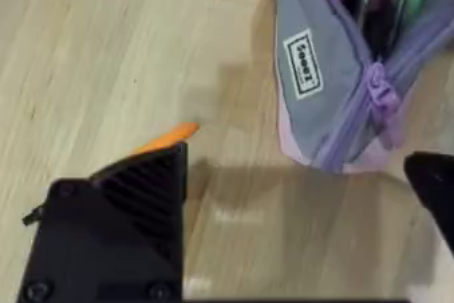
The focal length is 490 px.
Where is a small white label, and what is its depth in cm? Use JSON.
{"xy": [296, 44], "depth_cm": 30.6}
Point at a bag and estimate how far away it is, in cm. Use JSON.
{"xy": [344, 87], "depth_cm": 27.1}
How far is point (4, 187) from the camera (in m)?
0.371
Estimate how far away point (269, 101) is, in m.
0.354
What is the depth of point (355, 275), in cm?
32.6
